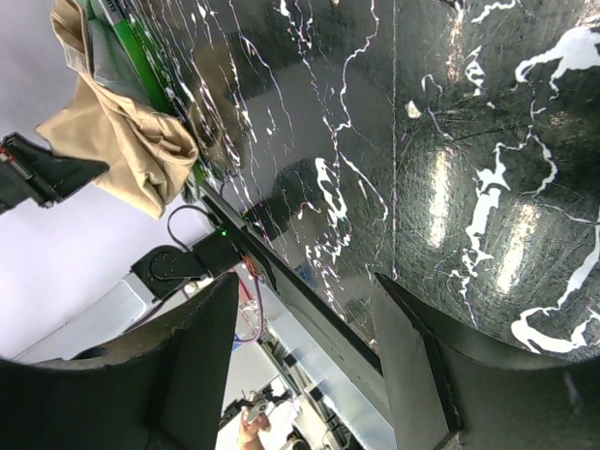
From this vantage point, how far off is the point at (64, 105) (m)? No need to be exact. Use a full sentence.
The point at (64, 105) lies at roughly 0.63 m from the camera.

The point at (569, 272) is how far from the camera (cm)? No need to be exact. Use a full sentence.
The estimated depth of the point at (569, 272) from the camera is 12 cm.

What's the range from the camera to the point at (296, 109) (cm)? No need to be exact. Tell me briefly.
The depth of the point at (296, 109) is 21 cm.

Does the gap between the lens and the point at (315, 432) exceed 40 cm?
Yes.

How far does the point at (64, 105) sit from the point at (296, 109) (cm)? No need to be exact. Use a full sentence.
The segment joining the point at (296, 109) and the point at (64, 105) has a length of 60 cm.

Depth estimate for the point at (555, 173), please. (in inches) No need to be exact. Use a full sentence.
The camera sees the point at (555, 173) at a depth of 4 in.

